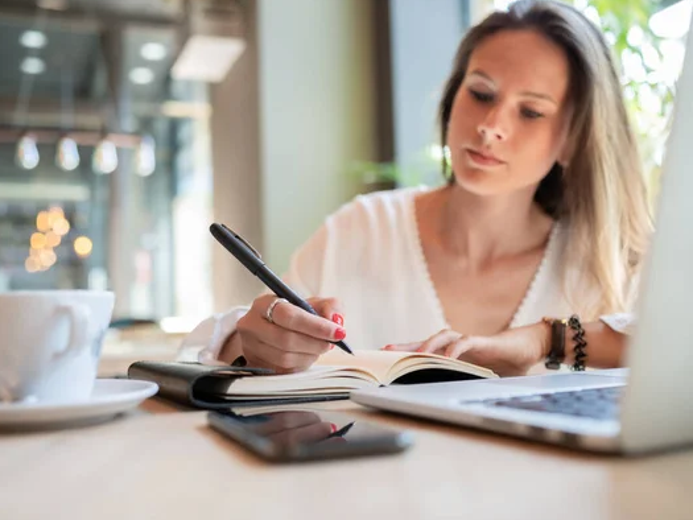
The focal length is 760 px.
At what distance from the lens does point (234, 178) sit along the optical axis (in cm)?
427

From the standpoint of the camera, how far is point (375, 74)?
3628mm

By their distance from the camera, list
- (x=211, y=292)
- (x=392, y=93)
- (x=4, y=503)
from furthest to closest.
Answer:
1. (x=211, y=292)
2. (x=392, y=93)
3. (x=4, y=503)

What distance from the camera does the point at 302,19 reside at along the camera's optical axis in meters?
3.64

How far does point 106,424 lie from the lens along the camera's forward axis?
1.98 ft

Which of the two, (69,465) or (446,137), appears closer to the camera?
(69,465)

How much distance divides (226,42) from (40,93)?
3.48 metres

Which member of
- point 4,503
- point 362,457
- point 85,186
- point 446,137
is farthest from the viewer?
point 85,186

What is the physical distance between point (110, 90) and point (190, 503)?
642 centimetres

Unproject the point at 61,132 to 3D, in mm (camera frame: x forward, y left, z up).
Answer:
(5099, 1928, 861)

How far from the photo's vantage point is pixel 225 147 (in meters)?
4.62

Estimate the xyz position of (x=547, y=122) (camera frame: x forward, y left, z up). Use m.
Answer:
(1.49, -0.39, 0.27)

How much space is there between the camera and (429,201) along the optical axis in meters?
1.76

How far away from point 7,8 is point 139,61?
1125 mm

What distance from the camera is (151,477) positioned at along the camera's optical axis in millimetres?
412

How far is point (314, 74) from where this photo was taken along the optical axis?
362 centimetres

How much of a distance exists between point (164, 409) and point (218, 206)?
4224 mm

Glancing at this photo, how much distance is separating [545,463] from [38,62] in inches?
275

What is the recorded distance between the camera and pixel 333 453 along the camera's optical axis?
0.43 m

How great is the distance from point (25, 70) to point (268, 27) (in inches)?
154

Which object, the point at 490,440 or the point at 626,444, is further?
the point at 490,440

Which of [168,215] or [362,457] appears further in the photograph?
[168,215]

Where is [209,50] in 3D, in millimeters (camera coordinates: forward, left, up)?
(4011, 727, 1108)
